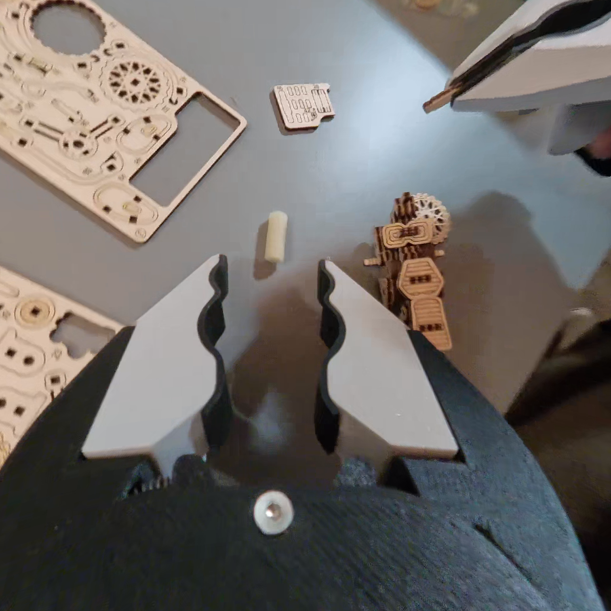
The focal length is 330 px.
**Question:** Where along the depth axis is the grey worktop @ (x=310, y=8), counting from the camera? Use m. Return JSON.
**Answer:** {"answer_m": 0.206}

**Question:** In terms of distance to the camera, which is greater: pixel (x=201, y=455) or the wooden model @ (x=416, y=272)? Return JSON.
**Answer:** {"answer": "wooden model @ (x=416, y=272)"}

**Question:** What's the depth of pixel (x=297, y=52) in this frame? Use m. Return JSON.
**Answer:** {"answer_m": 0.196}

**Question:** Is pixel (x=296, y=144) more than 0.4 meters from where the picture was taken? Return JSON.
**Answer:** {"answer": false}

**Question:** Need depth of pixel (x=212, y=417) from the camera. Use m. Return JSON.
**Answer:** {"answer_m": 0.071}

